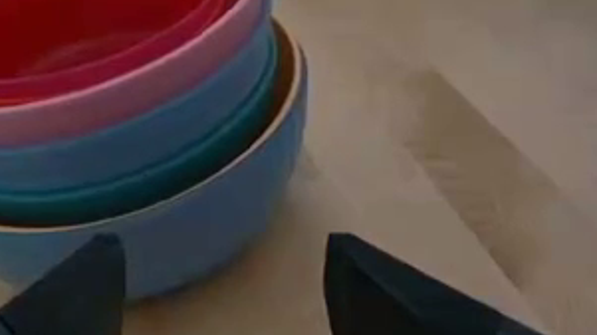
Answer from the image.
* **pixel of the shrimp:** No shrimp in view.
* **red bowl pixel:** column 82, row 16
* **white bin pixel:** White bin not visible.
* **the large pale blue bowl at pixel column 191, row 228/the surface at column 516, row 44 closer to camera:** The large pale blue bowl at pixel column 191, row 228.
